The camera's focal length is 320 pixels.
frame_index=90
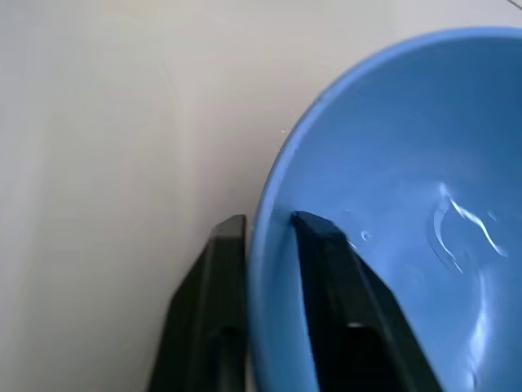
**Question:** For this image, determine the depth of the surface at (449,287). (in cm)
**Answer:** 11.9

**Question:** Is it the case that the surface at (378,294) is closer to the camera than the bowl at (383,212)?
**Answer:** Yes.

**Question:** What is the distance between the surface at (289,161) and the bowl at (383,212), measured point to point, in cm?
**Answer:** 5.8

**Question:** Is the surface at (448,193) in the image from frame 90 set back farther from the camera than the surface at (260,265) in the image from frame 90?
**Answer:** Yes.

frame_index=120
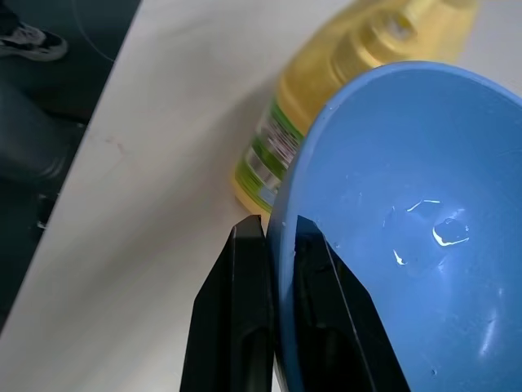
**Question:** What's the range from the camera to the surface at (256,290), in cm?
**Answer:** 6.2

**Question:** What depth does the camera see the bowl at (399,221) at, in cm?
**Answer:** 13.8

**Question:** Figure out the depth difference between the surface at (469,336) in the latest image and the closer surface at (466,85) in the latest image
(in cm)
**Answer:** 2.8

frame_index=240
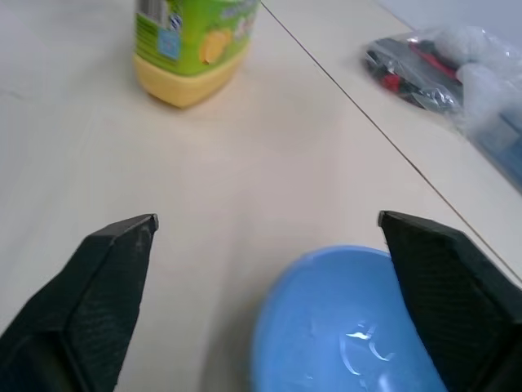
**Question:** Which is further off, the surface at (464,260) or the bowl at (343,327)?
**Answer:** bowl at (343,327)

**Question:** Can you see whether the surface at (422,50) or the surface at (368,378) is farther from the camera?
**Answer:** surface at (422,50)

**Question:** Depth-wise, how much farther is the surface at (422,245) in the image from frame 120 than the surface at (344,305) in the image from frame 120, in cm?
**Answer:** 7.8

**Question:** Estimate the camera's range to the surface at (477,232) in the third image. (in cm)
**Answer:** 30.3

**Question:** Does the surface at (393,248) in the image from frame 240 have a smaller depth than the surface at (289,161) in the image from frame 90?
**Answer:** No.

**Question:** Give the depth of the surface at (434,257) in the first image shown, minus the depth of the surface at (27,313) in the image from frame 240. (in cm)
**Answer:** 6.3

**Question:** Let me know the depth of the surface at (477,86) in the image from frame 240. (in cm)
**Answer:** 44.9

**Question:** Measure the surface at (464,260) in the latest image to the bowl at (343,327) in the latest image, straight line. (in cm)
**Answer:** 13.6

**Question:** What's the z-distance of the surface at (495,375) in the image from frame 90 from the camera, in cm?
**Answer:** 11.3

